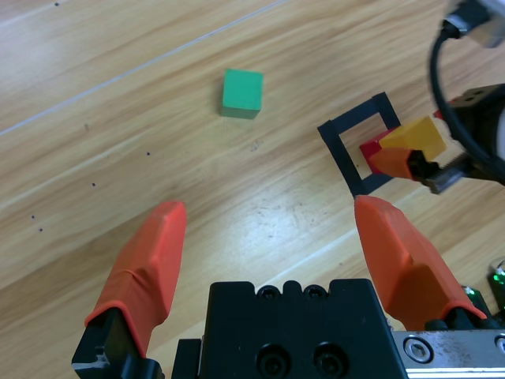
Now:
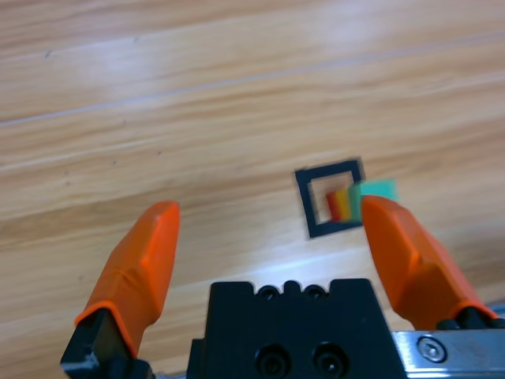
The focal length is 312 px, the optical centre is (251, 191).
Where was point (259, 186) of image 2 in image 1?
[283, 159]
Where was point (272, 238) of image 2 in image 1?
[315, 215]
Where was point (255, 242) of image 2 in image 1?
[297, 225]
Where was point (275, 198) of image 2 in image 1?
[305, 168]
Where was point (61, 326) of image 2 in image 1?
out of view
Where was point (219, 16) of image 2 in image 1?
out of view
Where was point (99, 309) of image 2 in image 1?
on the gripper
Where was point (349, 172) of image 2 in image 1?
[378, 114]
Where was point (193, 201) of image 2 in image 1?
[211, 201]
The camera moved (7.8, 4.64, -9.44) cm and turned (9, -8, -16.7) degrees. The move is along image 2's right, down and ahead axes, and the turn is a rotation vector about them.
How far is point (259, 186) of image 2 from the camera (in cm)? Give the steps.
Match in image 1: (283, 159)
Lens distortion: small
Without the rotation = (283, 159) rotated by (-9, 8, 16.7) degrees = (328, 225)
Parallax in x = 328 - 259 = 69 px
Pixels from centre = 328 - 251 = 77 px
Depth = (focal length * move right - pixels from centre * move ahead) / parallax = (312 * 7.8 - 77 * (-9.44)) / 69 = (2433.6 - (-726.88)) / 69 = 3160.48 / 69 = 45.8 cm
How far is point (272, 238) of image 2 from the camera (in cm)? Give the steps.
Match in image 1: (315, 215)
Lens distortion: small
Without the rotation = (315, 215) rotated by (-9, 8, 16.7) degrees = (346, 292)
Parallax in x = 346 - 272 = 74 px
Pixels from centre = 346 - 251 = 95 px
Depth = (focal length * move right - pixels from centre * move ahead) / parallax = (312 * 7.8 - 95 * (-9.44)) / 74 = (2433.6 - (-896.8)) / 74 = 3330.4 / 74 = 45.0 cm
